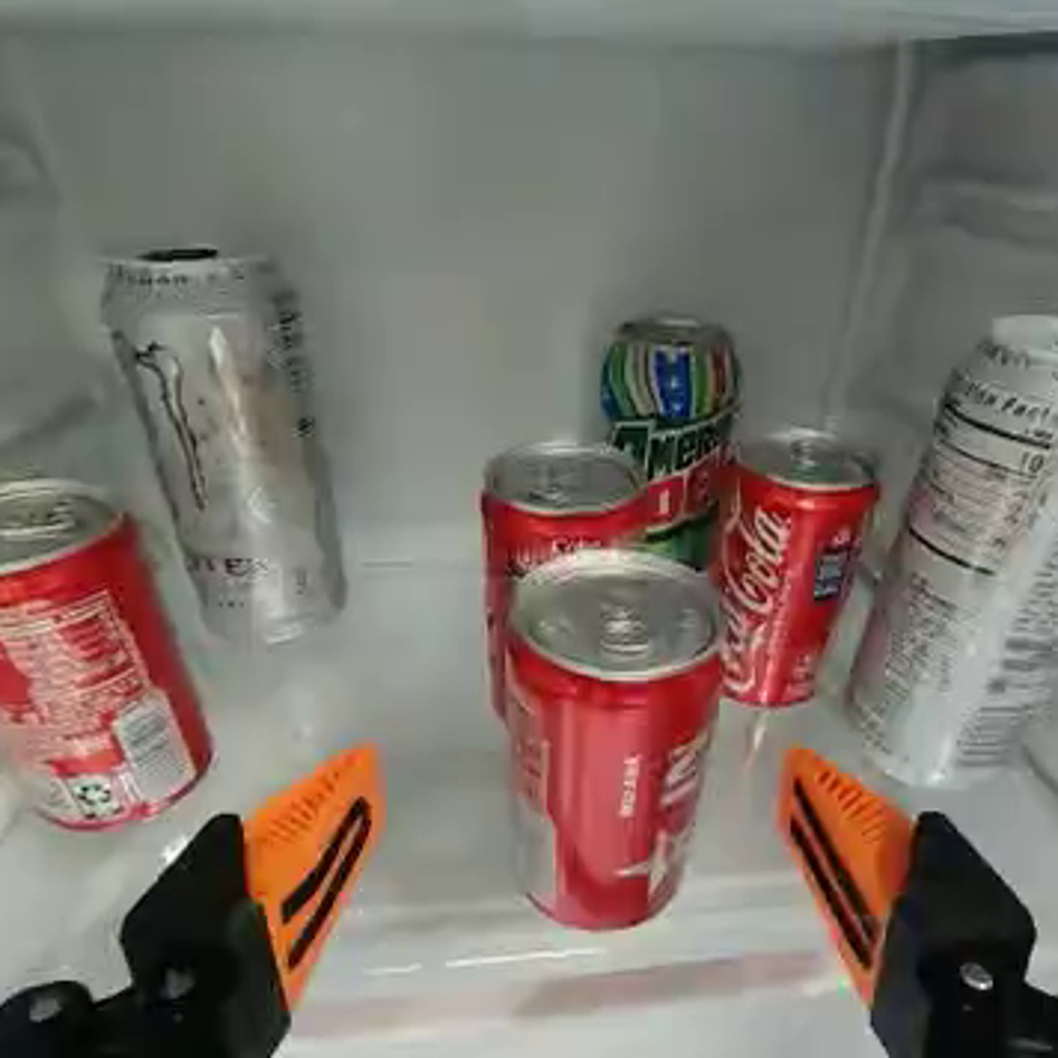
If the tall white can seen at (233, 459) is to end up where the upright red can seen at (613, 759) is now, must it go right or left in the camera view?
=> Right.
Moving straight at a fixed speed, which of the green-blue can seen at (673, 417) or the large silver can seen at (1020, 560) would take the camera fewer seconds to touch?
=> The large silver can.
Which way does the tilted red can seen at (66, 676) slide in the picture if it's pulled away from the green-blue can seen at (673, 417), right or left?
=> Left.
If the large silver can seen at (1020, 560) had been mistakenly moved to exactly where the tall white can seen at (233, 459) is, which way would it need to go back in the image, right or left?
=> Right.
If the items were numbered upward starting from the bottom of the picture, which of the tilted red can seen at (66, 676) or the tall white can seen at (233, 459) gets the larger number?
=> The tall white can.
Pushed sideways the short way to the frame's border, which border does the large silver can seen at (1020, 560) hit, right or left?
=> Right.
